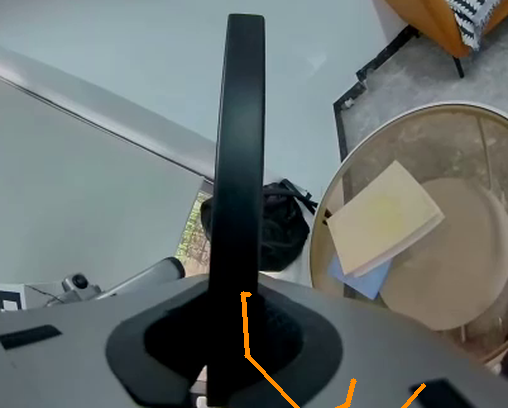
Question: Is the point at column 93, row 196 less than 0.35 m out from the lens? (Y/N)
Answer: N

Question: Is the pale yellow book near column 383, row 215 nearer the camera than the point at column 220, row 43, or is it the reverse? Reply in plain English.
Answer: Of the pale yellow book near column 383, row 215 and the point at column 220, row 43, the camera is closer to the pale yellow book near column 383, row 215.

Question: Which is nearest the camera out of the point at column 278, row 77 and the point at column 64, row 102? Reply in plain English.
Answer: Measured from the camera, the closer of the point at column 278, row 77 and the point at column 64, row 102 is the point at column 64, row 102.

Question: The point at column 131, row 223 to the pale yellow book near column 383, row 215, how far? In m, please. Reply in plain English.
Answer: The real-world distance between the point at column 131, row 223 and the pale yellow book near column 383, row 215 is approximately 0.813 m.

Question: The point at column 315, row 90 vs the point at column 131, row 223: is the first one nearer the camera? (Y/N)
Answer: N

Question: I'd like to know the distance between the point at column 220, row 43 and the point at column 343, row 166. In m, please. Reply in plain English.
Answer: In the real scene, the point at column 220, row 43 and the point at column 343, row 166 are separated by 1.031 m, point to point.

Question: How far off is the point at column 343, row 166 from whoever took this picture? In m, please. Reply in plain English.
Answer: The point at column 343, row 166 lies at roughly 0.620 m from the camera.

